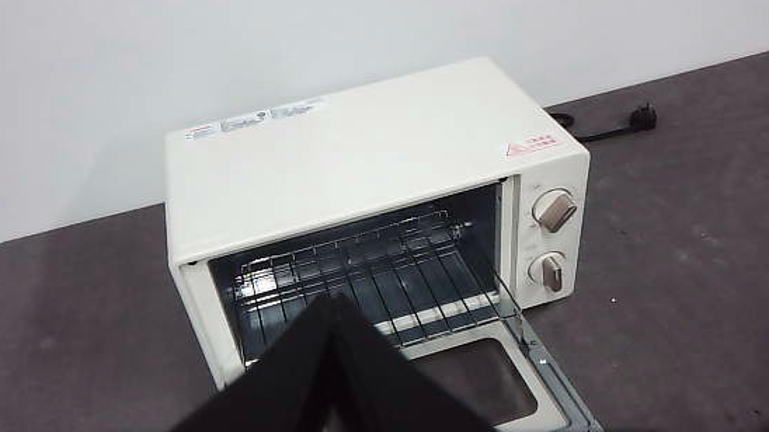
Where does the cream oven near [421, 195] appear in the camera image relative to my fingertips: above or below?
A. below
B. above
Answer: B
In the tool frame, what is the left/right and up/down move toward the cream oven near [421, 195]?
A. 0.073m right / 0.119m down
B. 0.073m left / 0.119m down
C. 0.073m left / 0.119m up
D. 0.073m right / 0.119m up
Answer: A
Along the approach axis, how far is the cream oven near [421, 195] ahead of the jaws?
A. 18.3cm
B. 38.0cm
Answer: B
